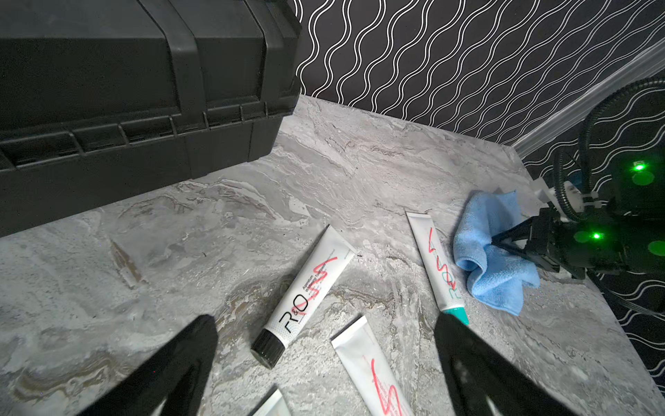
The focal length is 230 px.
How about the toothpaste tube at (333, 253), does it exceed 5 cm across? -> No.
what length is the toothpaste tube at (333, 253) -> 15.9 cm.
So how far away from us is the black toolbox at (149, 93) in this picture? -> 16.1 cm.
If I'm looking through this camera, how far away is the toothpaste tube at (333, 253)? -> 29.3 cm.
Compute the norm of the vector from the blue cloth at (499, 270) to the black toolbox at (149, 93). -> 46.1 cm.
